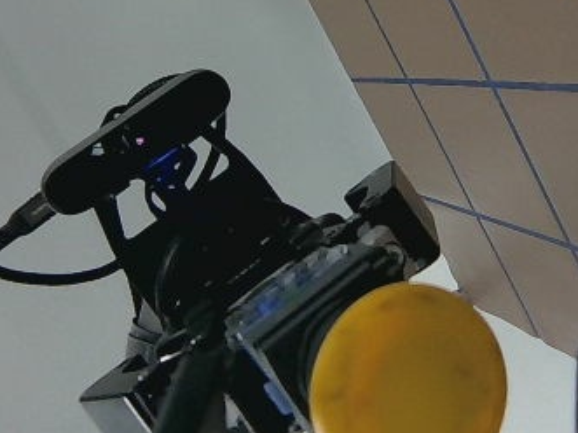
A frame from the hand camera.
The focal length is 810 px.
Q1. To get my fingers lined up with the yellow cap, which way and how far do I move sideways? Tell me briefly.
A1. 0.2 centimetres right.

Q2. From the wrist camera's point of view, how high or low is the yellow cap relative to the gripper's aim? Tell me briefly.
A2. 0.2 centimetres up in the wrist view.

